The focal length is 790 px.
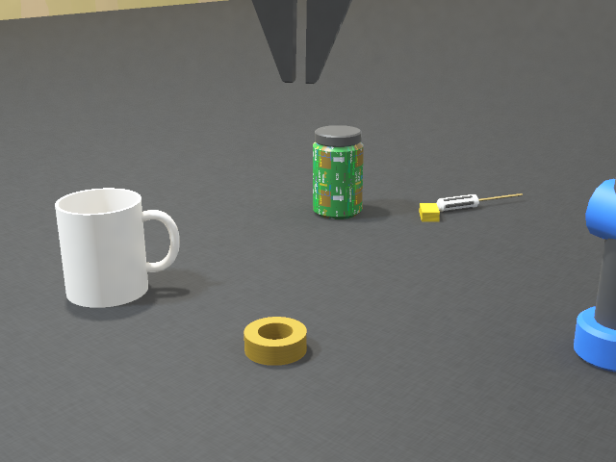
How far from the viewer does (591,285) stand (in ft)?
2.778

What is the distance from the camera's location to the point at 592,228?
2.200ft

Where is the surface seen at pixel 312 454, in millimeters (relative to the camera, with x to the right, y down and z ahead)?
(3, 164, 574)

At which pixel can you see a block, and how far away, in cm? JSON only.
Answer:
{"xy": [429, 212], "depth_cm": 103.0}

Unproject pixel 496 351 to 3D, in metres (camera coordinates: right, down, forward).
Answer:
(0.171, 0.110, 0.714)

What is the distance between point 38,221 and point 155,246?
0.638 feet

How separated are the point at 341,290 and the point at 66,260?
0.285 meters

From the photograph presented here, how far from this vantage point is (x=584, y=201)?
1.109m

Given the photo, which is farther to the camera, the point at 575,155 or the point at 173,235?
the point at 575,155

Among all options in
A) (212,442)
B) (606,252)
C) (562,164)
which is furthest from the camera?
(562,164)

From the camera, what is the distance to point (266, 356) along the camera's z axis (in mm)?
691

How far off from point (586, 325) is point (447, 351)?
12.4 cm

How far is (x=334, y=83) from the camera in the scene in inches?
78.28

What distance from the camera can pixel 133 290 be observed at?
2.668ft

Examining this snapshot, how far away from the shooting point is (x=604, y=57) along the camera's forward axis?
7.806ft

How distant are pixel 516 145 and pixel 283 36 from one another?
3.444 ft

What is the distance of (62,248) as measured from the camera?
800 mm

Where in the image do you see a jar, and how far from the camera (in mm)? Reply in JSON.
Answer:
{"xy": [338, 171], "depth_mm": 1015}

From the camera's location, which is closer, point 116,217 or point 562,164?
point 116,217

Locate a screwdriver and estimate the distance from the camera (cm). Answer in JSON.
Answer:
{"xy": [464, 202], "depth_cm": 106.8}
